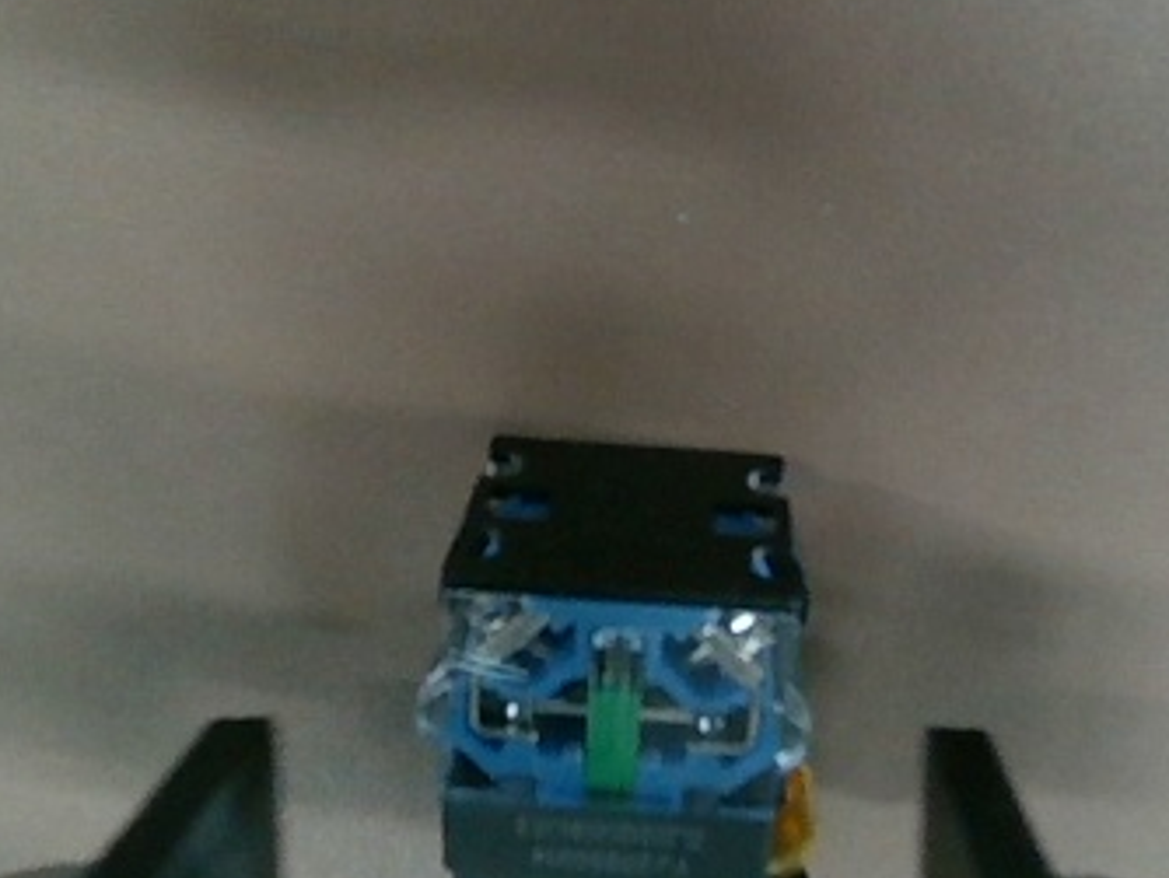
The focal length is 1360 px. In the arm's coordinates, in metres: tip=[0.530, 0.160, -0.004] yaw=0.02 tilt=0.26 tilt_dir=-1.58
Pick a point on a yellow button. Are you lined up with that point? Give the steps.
Yellow button: at (614, 788)
Where the gripper would land: (609, 778)
Error right in the image ≈ 0.003 m
Error up in the image ≈ 0.025 m
Image right, in the arm's axes = (cos(yaw), sin(yaw)) = (cos(0.02), sin(0.02)) = (1.000, 0.020)
Image up, in the arm's axes = (-sin(yaw), cos(yaw)) = (-0.020, 1.000)
Move = error right × image right + error up × image up = 0.003 × (1.000, 0.020) + 0.025 × (-0.020, 1.000) = (0.003, 0.025) m
Target = tip + move = (0.530, 0.160) + (0.003, 0.025) = (0.533, 0.185) m
Distance to move = √(0.003² + 0.025²) = 0.025 m
Lined up (within 0.02 m)? 0.025 ≥ 0.02, so no
